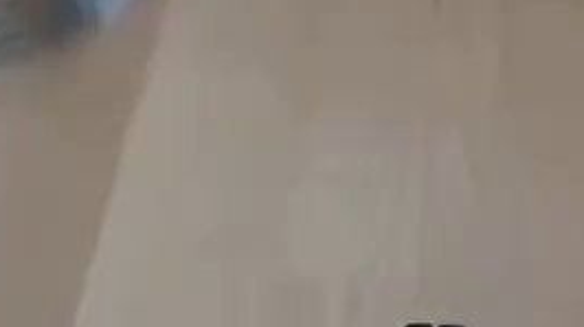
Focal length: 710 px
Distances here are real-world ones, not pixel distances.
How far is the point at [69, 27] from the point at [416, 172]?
About 4.3 inches.
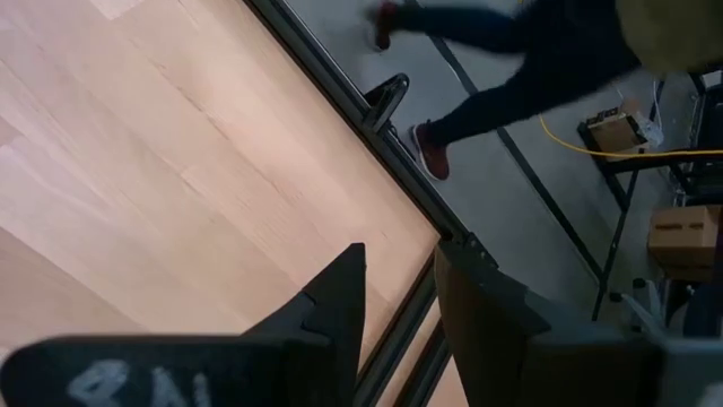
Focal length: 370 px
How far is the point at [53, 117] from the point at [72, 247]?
About 3.4 inches.
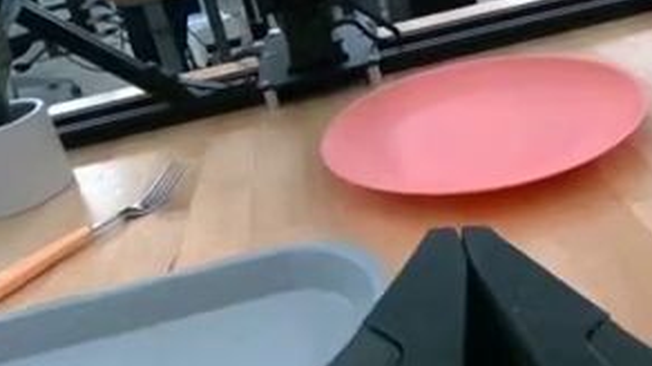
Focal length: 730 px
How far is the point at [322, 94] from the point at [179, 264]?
About 11.5 inches.
